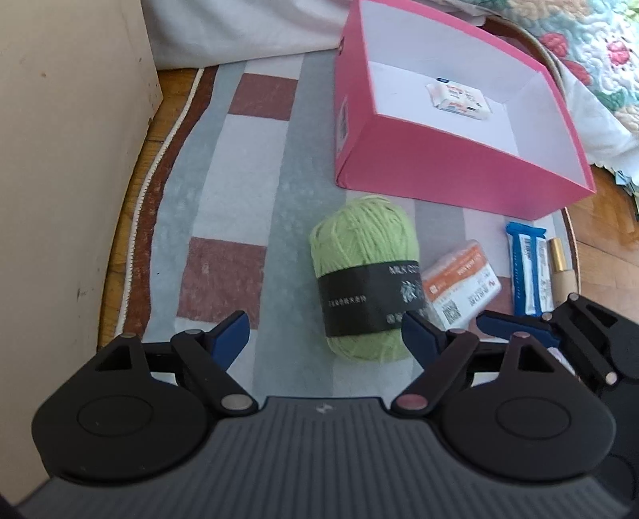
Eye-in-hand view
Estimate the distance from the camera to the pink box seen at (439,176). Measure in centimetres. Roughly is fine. 23 centimetres
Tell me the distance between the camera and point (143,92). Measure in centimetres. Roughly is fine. 21 centimetres
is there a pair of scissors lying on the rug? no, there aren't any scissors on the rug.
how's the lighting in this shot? fairly bright, soft daylight
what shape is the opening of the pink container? it's rectangular.
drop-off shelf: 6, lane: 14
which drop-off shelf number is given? the drop-off shelf is 6.
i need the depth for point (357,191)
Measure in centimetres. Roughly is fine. 27 centimetres
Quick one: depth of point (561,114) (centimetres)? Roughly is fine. 26 centimetres
